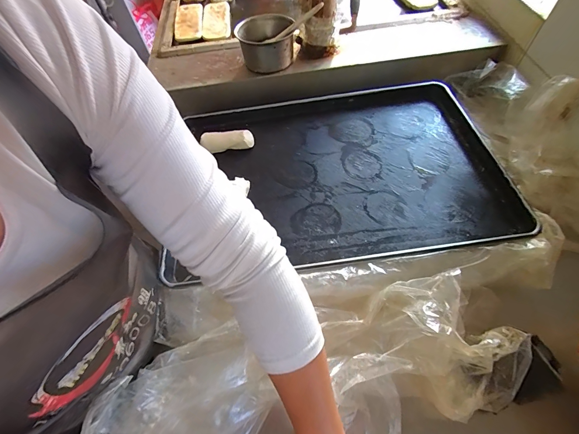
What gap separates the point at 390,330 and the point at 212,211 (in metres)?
0.294

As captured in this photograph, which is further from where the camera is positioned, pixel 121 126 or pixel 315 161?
pixel 315 161

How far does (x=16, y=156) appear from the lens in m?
0.163

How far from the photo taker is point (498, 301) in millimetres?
431

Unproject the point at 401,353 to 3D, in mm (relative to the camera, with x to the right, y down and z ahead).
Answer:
(150, 184, 399)

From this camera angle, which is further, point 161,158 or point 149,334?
point 149,334

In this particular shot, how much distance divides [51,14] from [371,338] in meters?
0.447

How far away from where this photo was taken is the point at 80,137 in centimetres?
19.1

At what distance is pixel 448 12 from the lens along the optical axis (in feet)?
2.413

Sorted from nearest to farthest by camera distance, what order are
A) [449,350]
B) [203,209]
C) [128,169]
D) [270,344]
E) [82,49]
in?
1. [82,49]
2. [128,169]
3. [203,209]
4. [270,344]
5. [449,350]

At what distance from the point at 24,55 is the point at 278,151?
0.466 metres

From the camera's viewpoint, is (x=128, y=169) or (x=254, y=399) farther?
(x=254, y=399)

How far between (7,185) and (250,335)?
0.753 ft

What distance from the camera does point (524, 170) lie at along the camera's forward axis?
56.2cm

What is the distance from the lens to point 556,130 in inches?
21.83

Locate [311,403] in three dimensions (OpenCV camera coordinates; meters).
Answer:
(0.023, 0.194, 0.308)

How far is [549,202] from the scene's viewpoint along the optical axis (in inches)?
20.81

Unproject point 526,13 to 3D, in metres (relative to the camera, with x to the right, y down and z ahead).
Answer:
(0.517, -0.444, 0.645)

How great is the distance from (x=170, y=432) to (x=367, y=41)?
0.929 metres

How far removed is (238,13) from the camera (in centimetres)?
86.6

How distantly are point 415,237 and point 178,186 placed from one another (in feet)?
1.281

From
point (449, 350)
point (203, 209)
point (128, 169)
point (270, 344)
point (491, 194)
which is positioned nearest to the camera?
point (128, 169)

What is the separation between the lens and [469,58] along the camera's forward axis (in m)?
0.682
